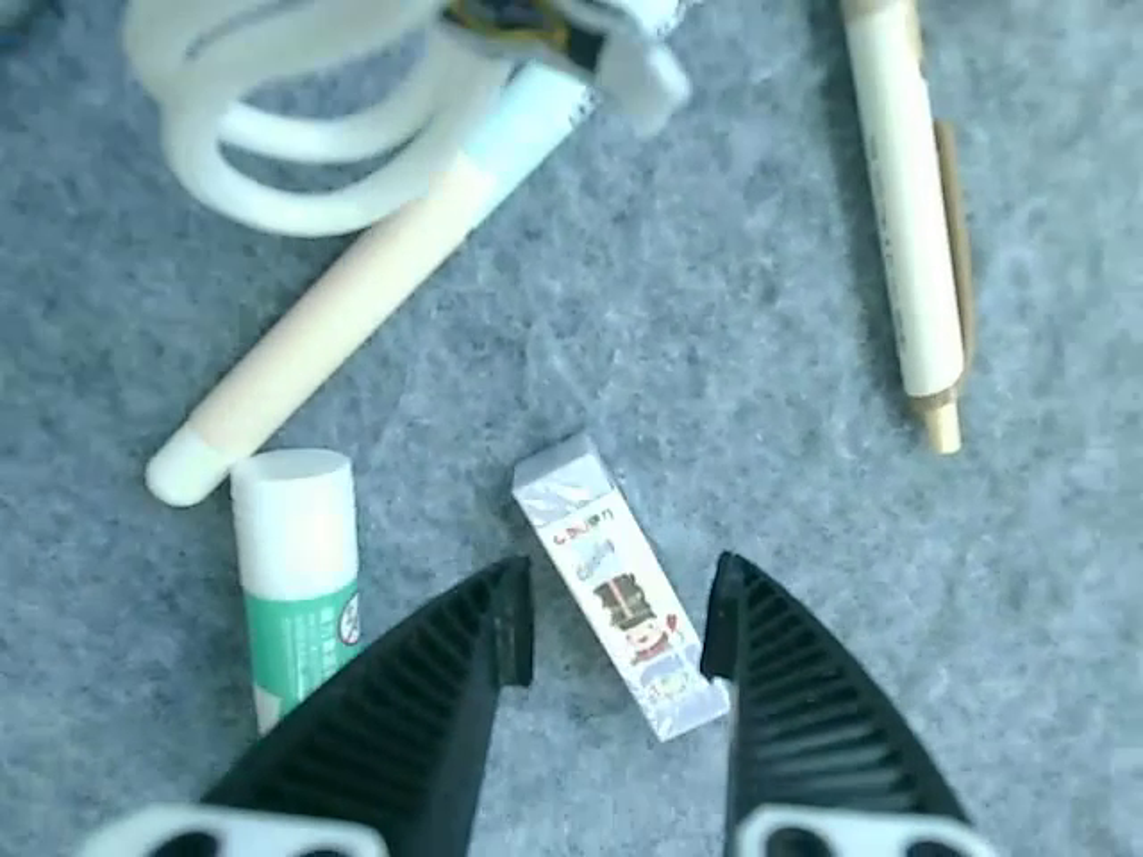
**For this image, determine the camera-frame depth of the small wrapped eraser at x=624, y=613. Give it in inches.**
5.8 in

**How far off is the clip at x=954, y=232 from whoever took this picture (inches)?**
5.6 in

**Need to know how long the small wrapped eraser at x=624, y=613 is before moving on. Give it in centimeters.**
6.1 cm

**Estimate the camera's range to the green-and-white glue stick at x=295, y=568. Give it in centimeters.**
13.6 cm

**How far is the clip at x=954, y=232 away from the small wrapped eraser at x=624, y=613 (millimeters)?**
89 mm

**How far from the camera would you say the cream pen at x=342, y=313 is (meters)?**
0.133 m

